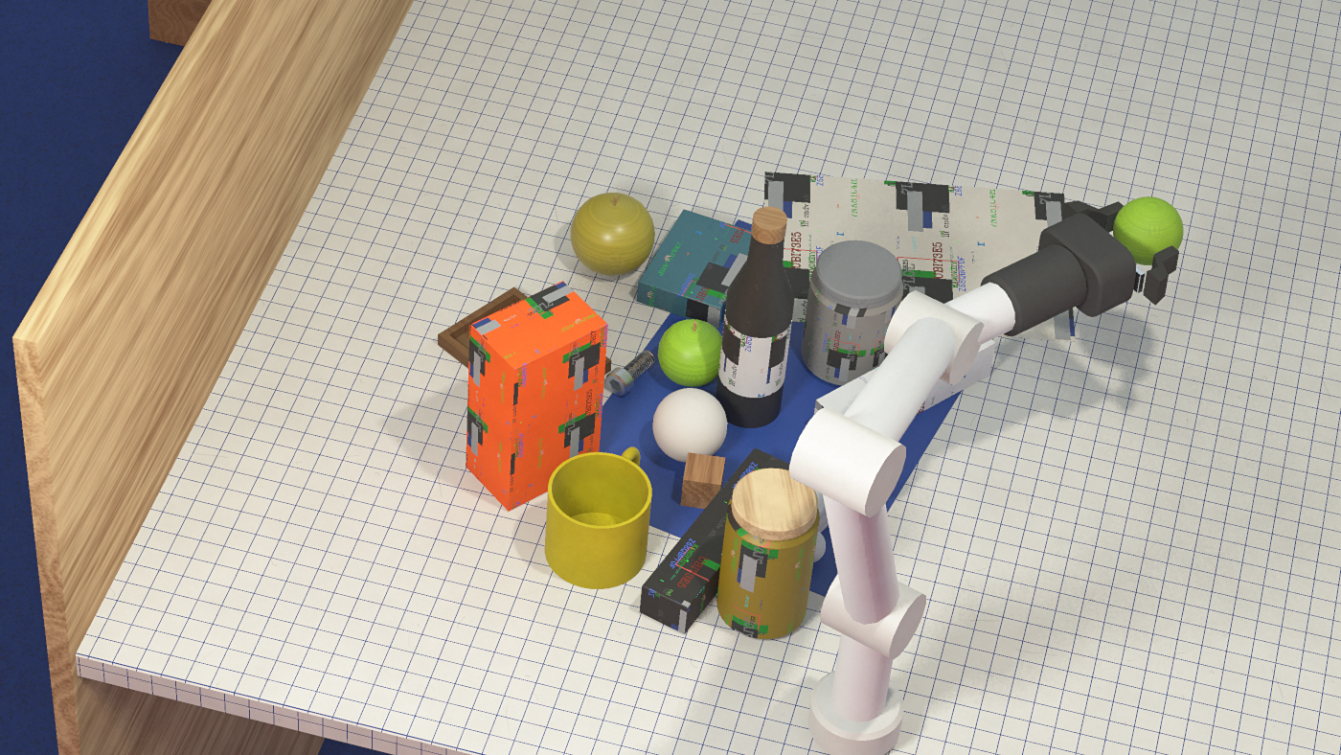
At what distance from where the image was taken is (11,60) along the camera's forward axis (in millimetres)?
4516

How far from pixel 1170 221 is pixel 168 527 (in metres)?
0.91

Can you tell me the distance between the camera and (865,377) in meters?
2.91

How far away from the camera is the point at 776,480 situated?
8.798 feet

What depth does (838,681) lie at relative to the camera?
2624 mm

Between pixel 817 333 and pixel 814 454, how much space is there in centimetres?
61.9

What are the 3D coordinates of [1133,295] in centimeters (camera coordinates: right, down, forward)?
(44.4, -7.9, 307.9)

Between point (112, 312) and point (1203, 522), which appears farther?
point (1203, 522)

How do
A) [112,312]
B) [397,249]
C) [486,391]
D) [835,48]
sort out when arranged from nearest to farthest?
1. [112,312]
2. [486,391]
3. [397,249]
4. [835,48]

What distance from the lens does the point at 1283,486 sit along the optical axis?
2.91m

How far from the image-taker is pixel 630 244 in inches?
118.24

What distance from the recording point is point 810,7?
335.9cm

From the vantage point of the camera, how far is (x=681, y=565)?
274.8 cm

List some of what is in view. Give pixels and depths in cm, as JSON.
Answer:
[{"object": "ball", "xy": [690, 423], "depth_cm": 283.7}, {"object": "bolt", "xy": [628, 374], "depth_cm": 292.6}]

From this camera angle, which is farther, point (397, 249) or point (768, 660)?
point (397, 249)

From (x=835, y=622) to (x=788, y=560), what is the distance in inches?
4.66

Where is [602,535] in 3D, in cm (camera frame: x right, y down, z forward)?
(-5.8, 13.4, 272.2)

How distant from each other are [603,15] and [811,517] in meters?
0.85
